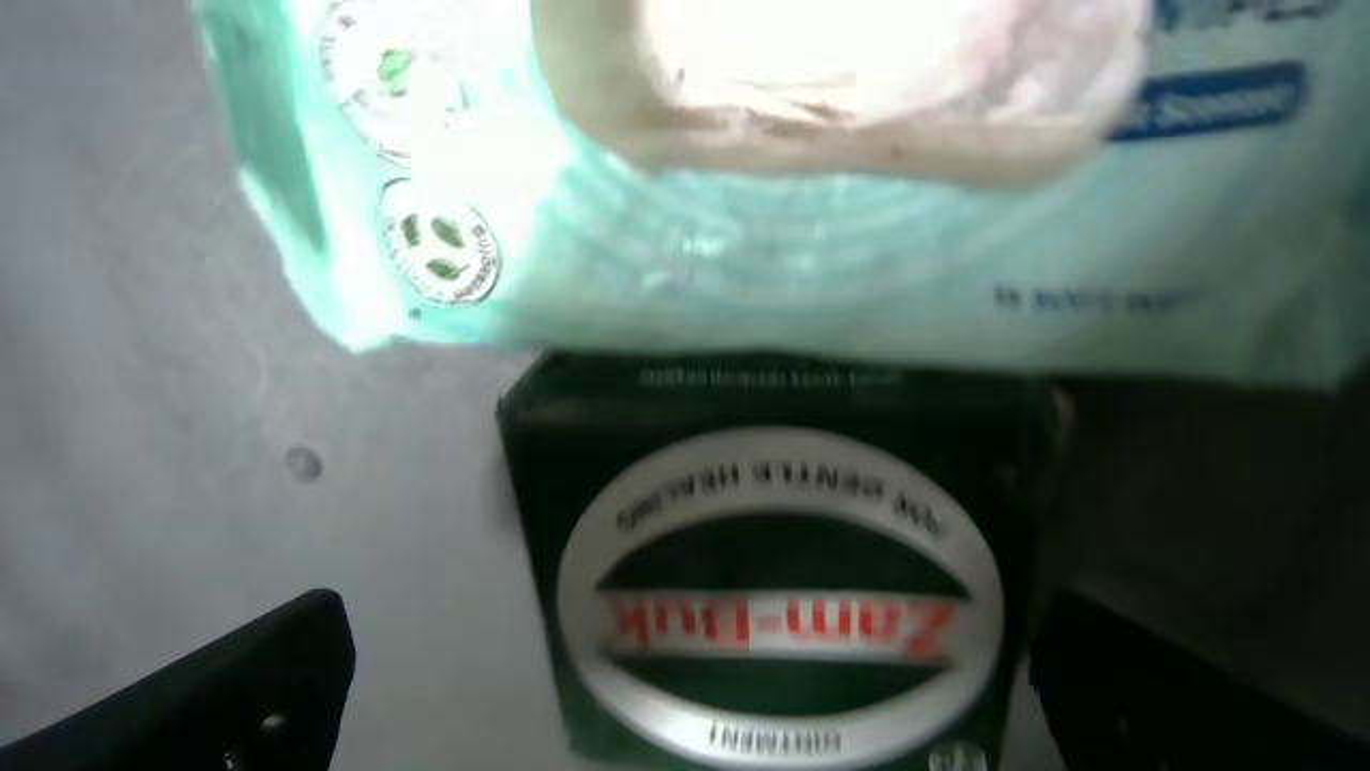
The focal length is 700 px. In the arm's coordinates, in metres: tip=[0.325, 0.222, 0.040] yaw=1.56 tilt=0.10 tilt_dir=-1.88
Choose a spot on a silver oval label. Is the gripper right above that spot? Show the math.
Silver oval label: at (782, 568)
Spot straight below the gripper: (684, 632)
Gap right in the picture: about 0.012 m
Gap up in the picture: about 0.014 m
Picture right, in the arm's axes = (cos(yaw), sin(yaw)) = (cos(1.56), sin(1.56)) = (0.011, 1.000)
Picture up, in the arm's axes = (-sin(yaw), cos(yaw)) = (-1.000, 0.011)
Move = gap right * picture right + gap up * picture up = 0.012 * (0.011, 1.000) + 0.014 * (-1.000, 0.011) = (-0.014, 0.012) m
Goal = tip + move = (0.325, 0.222) + (-0.014, 0.012) = (0.311, 0.234) m
Length of the move = sqrt((-0.014)^2 + 0.012^2) = 0.018 m
Lined up (within 0.02 m)? 0.018 < 0.02, so yes
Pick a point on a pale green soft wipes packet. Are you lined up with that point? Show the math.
Pale green soft wipes packet: at (750, 193)
Spot straight below the gripper: (684, 632)
Gap right in the picture: about 0.006 m
Gap up in the picture: about 0.059 m
Picture right, in the arm's axes = (cos(yaw), sin(yaw)) = (cos(1.56), sin(1.56)) = (0.011, 1.000)
Picture up, in the arm's axes = (-sin(yaw), cos(yaw)) = (-1.000, 0.011)
Move = gap right * picture right + gap up * picture up = 0.006 * (0.011, 1.000) + 0.059 * (-1.000, 0.011) = (-0.059, 0.007) m
Goal = tip + move = (0.325, 0.222) + (-0.059, 0.007) = (0.266, 0.229) m
Length of the move = sqrt((-0.059)^2 + 0.007^2) = 0.059 m
Lined up (within 0.02 m)? 0.059 >= 0.02, so no
